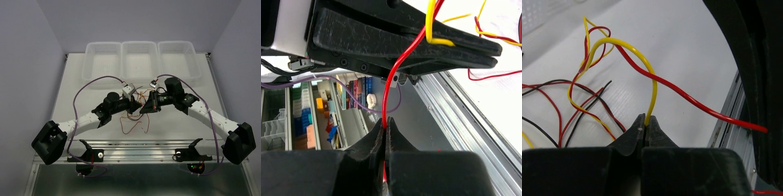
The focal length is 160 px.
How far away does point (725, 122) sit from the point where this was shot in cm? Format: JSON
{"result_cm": 36.8}

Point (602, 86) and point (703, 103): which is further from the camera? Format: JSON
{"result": "point (703, 103)"}

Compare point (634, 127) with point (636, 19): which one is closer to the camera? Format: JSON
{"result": "point (634, 127)"}

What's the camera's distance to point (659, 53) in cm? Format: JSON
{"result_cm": 38.0}

